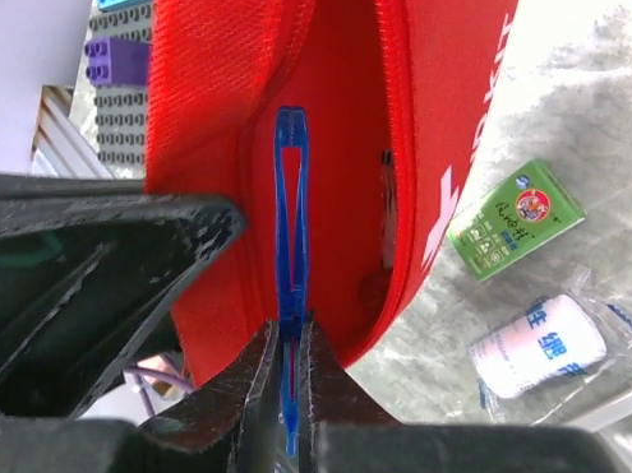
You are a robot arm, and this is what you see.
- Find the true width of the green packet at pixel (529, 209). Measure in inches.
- It measures about 1.4 in.
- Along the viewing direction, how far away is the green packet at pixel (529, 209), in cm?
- That's 23.5 cm.
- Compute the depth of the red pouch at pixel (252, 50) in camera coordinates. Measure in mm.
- Maybe 102 mm.
